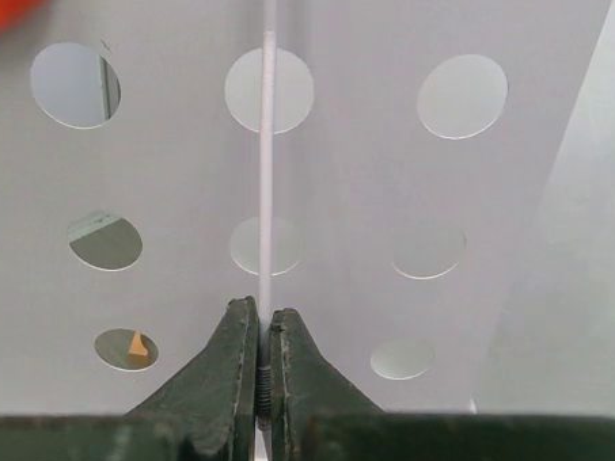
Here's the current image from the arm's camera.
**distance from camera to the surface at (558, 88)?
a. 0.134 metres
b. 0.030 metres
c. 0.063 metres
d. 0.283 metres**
a.

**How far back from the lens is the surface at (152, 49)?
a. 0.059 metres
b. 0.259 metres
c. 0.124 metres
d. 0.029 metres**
c.

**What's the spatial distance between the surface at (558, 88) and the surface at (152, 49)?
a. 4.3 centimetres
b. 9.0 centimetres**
b.

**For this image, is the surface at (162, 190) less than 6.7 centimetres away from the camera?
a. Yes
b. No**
b.

